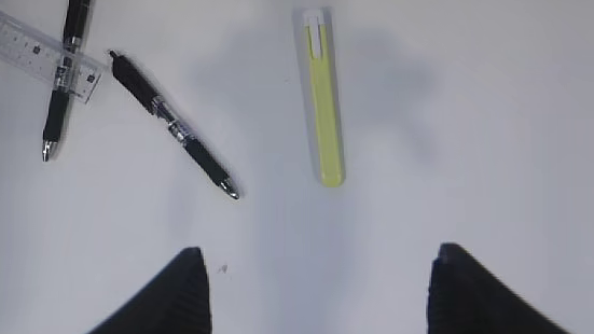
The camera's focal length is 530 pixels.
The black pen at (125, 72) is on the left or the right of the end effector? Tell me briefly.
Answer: Left, I think.
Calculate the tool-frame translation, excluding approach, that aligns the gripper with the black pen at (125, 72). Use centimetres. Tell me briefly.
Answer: Move 13.5 cm left and 3.8 cm down.
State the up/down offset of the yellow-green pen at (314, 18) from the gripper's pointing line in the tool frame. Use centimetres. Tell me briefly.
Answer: Moving 0.2 cm up aligns it.
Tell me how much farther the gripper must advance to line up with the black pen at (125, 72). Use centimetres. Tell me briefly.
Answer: 28.8 cm.
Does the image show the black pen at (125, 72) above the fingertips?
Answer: Yes.
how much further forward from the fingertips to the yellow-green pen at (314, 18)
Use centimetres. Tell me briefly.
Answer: 28.2 cm more.
